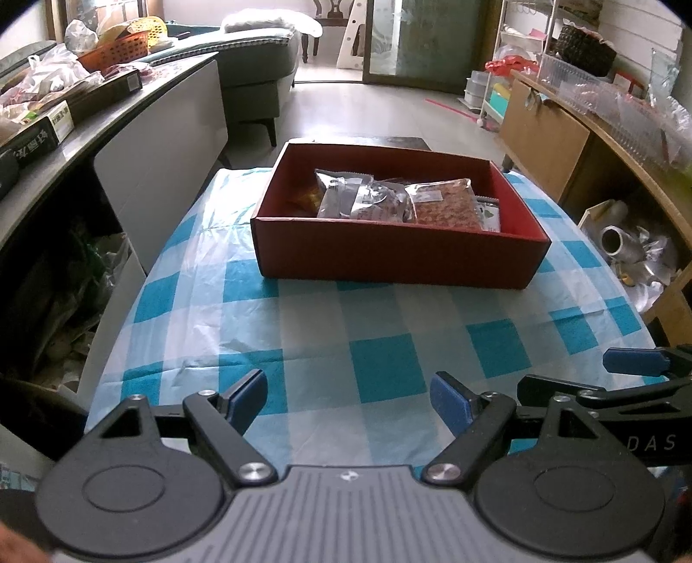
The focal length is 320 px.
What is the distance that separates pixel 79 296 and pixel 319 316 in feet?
1.143

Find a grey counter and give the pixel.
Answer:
(78, 143)

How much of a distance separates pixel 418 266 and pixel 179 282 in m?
0.242

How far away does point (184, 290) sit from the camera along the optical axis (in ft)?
0.971

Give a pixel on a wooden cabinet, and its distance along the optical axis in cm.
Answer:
[545, 130], 65.4 cm

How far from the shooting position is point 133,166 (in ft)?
1.291

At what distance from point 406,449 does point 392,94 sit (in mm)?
1818

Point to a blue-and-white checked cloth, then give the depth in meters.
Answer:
(372,329), 0.278 meters

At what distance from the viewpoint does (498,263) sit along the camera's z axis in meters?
0.287

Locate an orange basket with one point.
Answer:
(119, 50)

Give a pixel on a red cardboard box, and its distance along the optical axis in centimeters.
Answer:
(389,256), 28.4 centimeters

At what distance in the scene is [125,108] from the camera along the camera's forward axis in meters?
0.339

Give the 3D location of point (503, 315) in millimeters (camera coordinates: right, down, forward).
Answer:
(153, 14, 295)

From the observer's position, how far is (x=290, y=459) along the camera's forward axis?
206 millimetres

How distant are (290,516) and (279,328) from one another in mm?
232

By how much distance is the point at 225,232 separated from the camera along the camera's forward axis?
352 millimetres

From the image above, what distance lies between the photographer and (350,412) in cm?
23.2

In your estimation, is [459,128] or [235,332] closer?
[235,332]

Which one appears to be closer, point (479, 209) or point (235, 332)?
point (235, 332)

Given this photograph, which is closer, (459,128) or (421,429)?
(421,429)

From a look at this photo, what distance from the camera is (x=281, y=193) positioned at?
0.347 metres

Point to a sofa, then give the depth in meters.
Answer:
(255, 56), 0.725 meters

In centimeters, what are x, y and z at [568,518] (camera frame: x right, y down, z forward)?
(4.0, 3.9, 3.8)
